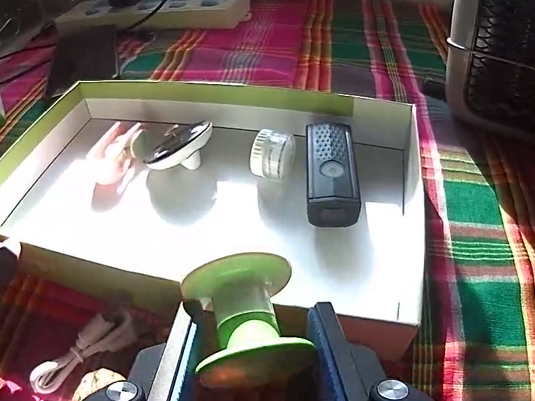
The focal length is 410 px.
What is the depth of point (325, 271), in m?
0.190
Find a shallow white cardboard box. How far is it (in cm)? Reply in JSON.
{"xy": [91, 238], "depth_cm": 21.6}
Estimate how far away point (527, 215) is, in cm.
20.3
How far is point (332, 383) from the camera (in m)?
0.082
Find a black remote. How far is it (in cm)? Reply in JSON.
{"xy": [332, 188], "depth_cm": 19.7}
